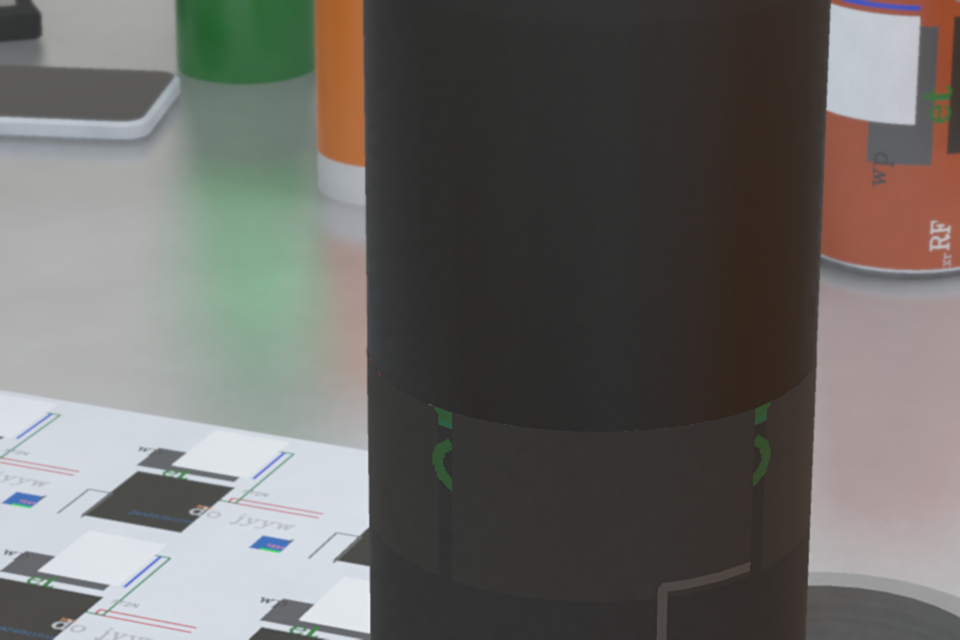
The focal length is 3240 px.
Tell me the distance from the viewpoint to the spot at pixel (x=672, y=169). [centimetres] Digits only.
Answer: 57.8
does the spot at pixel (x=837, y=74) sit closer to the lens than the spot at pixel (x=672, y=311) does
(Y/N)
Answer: N.
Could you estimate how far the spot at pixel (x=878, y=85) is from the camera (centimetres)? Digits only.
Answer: 109.5
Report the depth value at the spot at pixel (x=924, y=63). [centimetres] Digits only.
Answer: 108.9
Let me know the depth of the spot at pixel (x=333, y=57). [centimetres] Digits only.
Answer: 118.1
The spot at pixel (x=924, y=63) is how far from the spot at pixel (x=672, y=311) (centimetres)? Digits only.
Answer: 52.1
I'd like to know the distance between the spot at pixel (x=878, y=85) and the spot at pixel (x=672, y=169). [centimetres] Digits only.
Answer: 52.9
